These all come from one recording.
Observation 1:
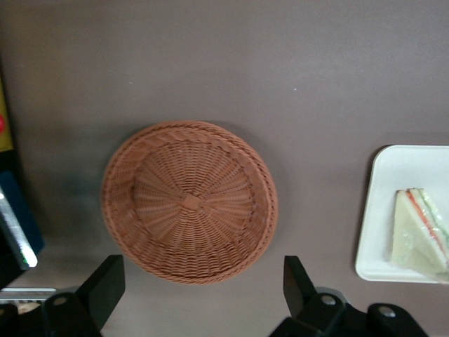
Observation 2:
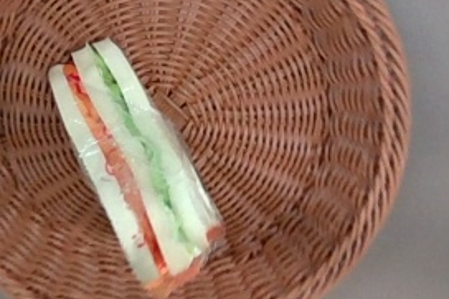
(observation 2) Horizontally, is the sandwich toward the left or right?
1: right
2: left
2
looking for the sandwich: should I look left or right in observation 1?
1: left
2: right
2
